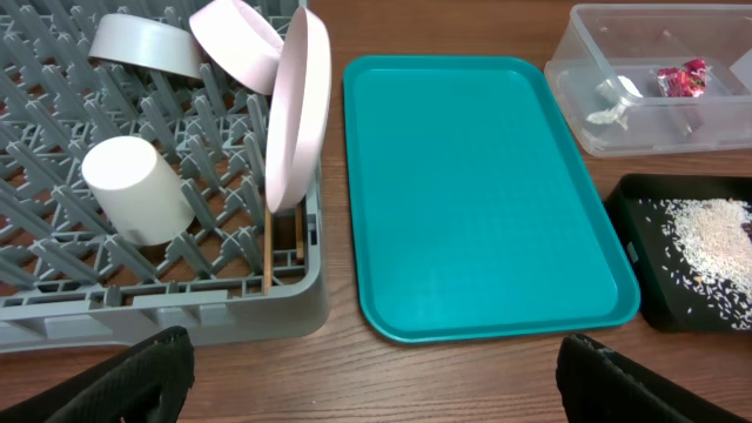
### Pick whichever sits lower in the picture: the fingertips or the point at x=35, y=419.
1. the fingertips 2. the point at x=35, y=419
2

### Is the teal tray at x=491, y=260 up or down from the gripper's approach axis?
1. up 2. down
2

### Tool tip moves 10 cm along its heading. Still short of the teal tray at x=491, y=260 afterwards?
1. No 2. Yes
2

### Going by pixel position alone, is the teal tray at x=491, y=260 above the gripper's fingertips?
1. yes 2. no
1

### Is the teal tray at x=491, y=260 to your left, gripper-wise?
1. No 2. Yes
1

